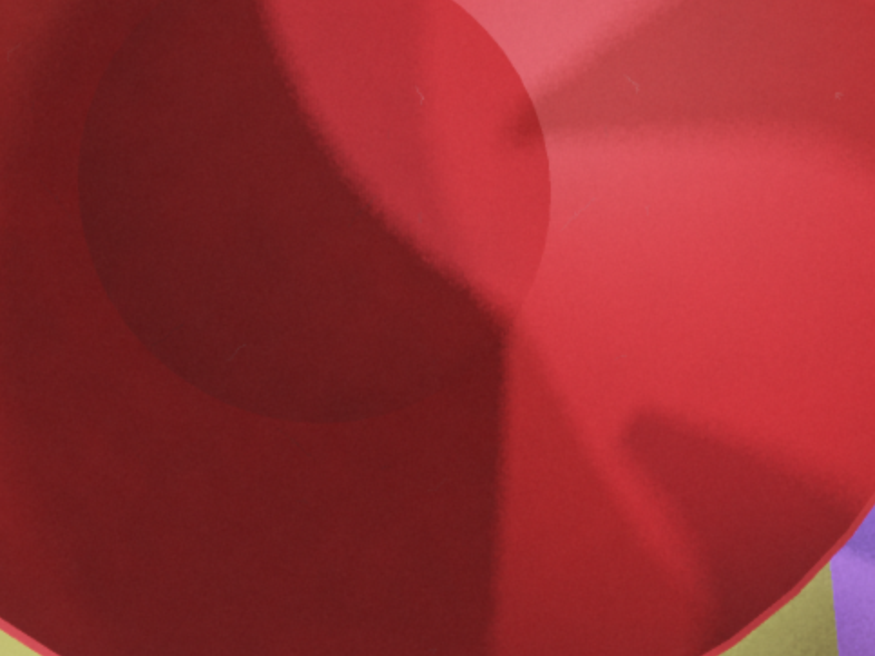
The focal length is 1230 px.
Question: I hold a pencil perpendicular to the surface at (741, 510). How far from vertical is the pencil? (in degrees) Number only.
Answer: 73

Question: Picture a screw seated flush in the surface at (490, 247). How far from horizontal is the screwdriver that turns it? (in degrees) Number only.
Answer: 90

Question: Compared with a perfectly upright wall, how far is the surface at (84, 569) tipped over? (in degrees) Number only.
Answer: 22

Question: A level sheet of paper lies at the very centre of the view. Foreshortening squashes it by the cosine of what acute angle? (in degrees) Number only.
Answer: 15

